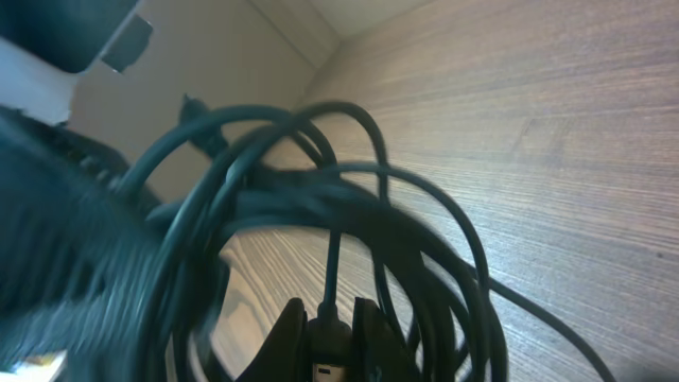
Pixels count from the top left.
How far does the camera sit from the spot at (563, 71) (centimetres)? Roughly is fine. Reply in plain English.
Approximately 32cm.
Distance of the spot at (464, 232) from the lens (centimetres)? Roughly is fine. Reply in plain English.
The depth is 30cm.
What's the distance between the spot at (27, 84) and the spot at (676, 173) (centimetres)? Roughly is fine. Reply in plain English.
About 33cm, straight-line.
what is distance between the spot at (563, 71) and the spot at (458, 220)
[centimetres] Roughly is fine. Reply in plain English.
~18cm
Compare the depth of the spot at (458, 220) and the spot at (676, 173). Which is farther? Reply in plain English.
My answer is the spot at (458, 220).
Please tell me the depth of the spot at (505, 69) as seen from the camera. [centimetres] Roughly is fine. Reply in plain English.
Around 38cm.
